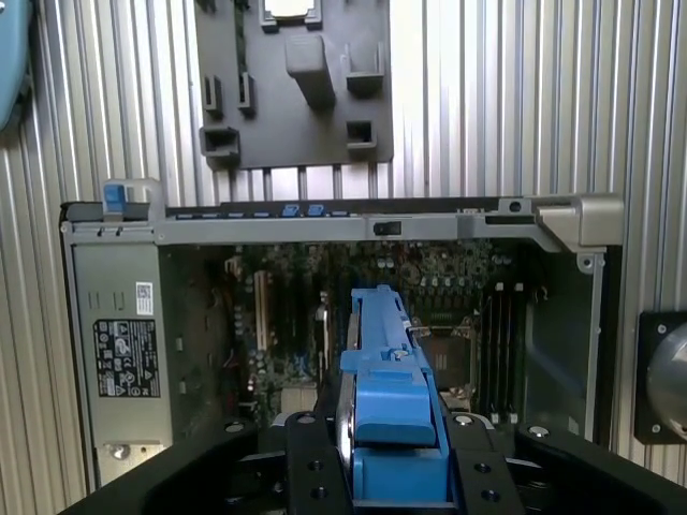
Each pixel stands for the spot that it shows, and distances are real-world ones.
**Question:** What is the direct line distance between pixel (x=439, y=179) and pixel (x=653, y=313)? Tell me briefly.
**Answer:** Approximately 290mm.

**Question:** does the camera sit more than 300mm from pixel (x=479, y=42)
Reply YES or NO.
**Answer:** YES

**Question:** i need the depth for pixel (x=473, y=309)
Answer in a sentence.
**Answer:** I'd say 467mm.

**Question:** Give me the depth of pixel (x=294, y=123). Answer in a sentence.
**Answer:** I'd estimate 458mm.

